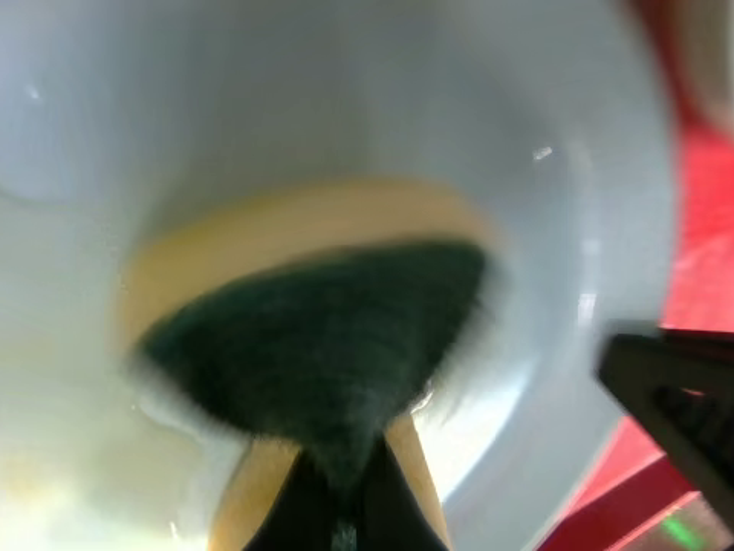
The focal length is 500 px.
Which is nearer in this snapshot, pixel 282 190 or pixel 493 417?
pixel 282 190

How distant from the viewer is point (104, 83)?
7.3 cm

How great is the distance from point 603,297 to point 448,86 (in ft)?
0.253

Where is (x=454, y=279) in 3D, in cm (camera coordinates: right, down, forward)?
(2.0, 0.1, 11.6)

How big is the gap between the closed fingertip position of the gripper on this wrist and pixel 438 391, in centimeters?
4.3

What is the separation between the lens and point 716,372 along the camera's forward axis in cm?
11.5

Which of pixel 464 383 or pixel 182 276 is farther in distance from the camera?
pixel 464 383

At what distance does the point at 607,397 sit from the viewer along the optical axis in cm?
15.0

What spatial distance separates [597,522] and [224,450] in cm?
17.2

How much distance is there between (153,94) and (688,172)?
136 mm

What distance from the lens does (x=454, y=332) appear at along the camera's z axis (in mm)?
124

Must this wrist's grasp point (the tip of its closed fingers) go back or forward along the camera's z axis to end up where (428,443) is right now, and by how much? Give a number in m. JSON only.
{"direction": "forward", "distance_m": 0.043}

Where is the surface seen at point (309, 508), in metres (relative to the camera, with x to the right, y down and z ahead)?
(-0.007, 0.030, 0.063)

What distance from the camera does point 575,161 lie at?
115mm

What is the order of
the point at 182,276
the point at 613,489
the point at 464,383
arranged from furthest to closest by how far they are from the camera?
the point at 613,489
the point at 464,383
the point at 182,276

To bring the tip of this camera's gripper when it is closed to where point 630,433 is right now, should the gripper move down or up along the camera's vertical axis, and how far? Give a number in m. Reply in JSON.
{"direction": "down", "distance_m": 0.027}

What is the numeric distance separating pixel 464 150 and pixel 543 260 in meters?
0.040

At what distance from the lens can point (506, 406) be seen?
0.474ft

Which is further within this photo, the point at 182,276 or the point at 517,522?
the point at 517,522

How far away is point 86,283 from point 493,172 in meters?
0.083

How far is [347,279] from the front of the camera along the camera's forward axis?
10.0 cm

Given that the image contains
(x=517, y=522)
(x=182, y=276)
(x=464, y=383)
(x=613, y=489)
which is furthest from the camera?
(x=613, y=489)

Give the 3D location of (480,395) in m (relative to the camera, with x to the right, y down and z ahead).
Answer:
(0.032, 0.033, 0.139)

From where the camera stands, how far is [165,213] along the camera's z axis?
3.35 inches

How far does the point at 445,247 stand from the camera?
0.112 m

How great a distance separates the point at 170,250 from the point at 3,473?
0.172 feet

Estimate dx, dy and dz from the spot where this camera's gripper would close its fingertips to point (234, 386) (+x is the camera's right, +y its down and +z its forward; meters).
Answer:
(-0.022, -0.012, 0.002)
